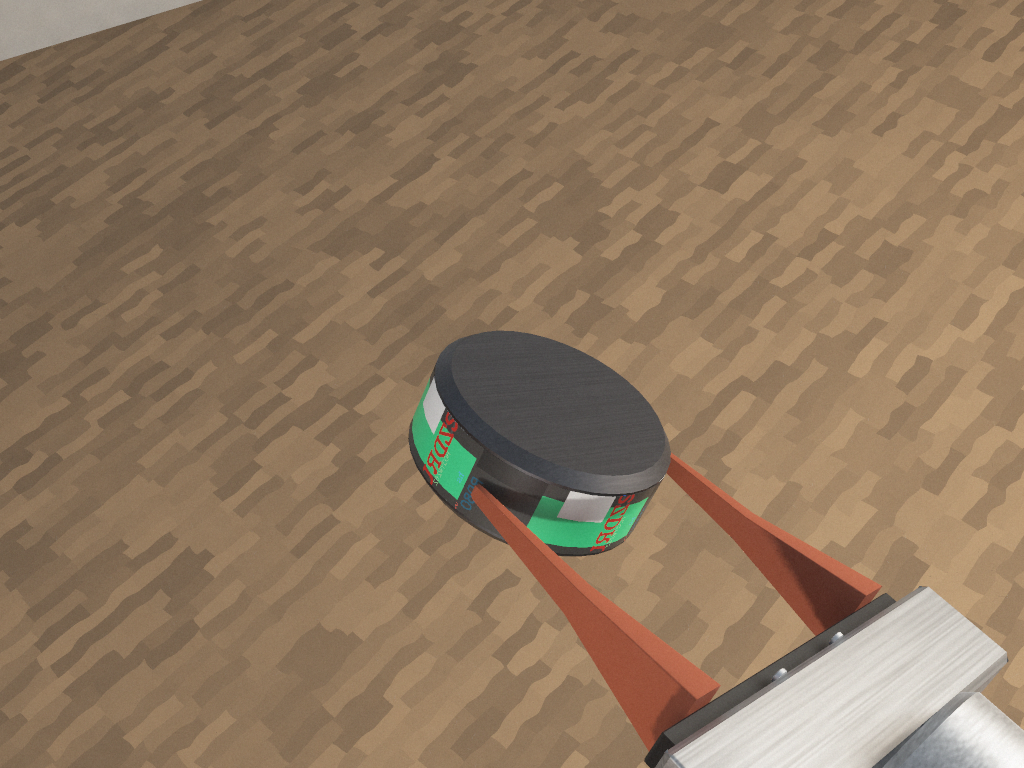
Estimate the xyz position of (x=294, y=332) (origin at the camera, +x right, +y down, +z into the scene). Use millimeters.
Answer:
(-404, -96, 2194)

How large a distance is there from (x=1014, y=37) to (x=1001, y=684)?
5.051 feet

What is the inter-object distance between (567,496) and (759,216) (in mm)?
1984

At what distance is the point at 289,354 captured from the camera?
215.9cm

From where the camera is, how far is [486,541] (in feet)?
6.054

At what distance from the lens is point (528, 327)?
2136 millimetres

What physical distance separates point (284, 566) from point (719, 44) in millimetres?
1543

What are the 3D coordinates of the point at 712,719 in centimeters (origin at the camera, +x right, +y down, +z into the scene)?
(5.3, 8.8, 31.1)

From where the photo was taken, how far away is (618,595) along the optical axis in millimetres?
1757

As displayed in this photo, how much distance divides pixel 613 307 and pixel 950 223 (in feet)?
2.131

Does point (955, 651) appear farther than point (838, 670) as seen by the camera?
Yes

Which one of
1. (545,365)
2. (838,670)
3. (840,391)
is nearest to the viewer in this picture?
(838,670)

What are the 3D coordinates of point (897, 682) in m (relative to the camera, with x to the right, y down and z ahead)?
(0.112, 0.087, 0.344)

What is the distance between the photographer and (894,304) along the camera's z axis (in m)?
2.074

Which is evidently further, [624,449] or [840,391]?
[840,391]

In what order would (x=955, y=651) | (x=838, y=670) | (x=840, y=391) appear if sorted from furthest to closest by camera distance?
(x=840, y=391)
(x=955, y=651)
(x=838, y=670)

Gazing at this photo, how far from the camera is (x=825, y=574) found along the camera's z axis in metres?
0.384

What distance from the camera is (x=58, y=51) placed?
2931 millimetres

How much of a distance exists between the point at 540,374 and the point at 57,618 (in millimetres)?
1650

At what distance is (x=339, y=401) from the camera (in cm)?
207.0

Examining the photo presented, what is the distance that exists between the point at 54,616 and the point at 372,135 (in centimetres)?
122.4

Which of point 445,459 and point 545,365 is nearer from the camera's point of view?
point 445,459

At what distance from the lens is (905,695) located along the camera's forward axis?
34.1 centimetres
